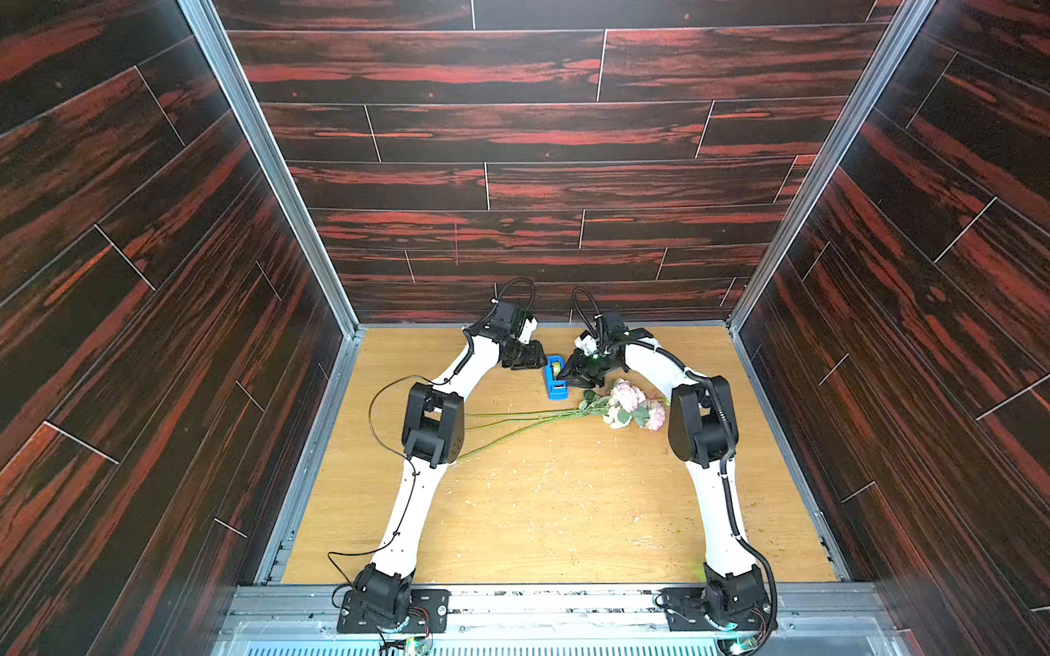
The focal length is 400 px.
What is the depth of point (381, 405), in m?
0.65
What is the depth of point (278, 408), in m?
0.91
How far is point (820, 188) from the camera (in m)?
0.90
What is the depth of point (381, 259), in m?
1.05
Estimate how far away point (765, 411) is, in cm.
107.7
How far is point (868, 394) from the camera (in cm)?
76.8
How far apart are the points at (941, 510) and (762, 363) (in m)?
0.54
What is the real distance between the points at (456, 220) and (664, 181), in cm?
48.3
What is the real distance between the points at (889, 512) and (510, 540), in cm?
70.6
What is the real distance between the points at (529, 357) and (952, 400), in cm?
73.6
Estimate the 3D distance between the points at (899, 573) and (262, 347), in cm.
129.9
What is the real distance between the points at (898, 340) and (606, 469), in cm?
59.3
